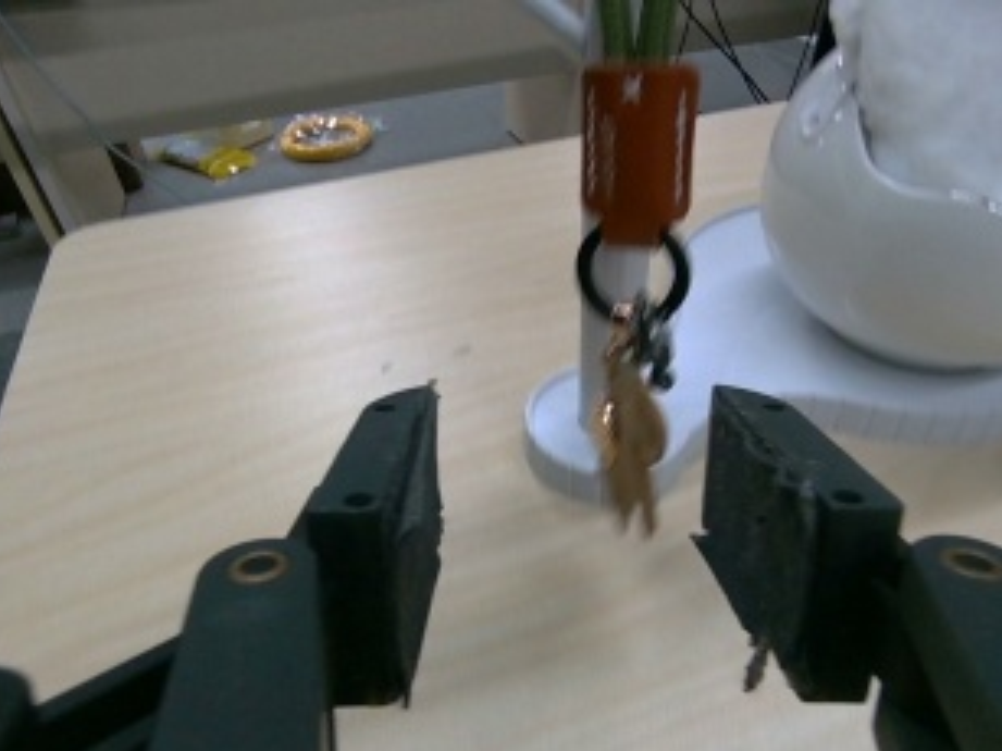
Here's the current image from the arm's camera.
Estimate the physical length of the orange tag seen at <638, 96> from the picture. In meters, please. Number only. 0.041
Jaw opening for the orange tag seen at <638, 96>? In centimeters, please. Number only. 2.6
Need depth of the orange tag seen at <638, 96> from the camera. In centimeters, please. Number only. 16.2
